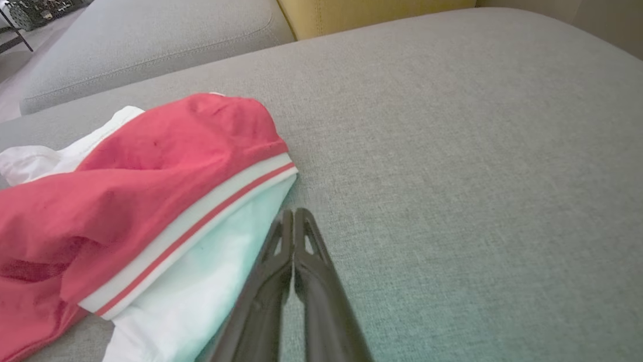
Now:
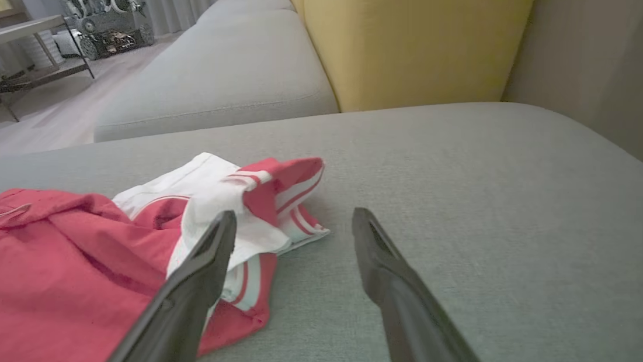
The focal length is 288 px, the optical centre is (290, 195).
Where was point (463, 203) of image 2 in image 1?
[435, 127]
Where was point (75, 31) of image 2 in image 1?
[1, 0]
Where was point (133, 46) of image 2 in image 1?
[70, 8]
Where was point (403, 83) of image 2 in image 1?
[362, 0]
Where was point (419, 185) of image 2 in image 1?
[381, 112]
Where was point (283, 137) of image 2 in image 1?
[220, 78]
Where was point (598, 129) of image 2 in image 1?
[583, 29]
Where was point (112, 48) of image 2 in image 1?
[47, 13]
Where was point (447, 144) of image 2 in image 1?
[413, 59]
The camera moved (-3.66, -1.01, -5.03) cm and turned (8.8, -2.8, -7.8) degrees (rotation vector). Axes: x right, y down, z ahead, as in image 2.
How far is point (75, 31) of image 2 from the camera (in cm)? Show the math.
Same point in image 1: (1, 0)
Lens distortion: too large to triangulate
Depth ≈ 279.4 cm
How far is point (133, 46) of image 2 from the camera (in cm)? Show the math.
Same point in image 1: (70, 8)
Lens distortion: too large to triangulate
Depth ≈ 287.8 cm
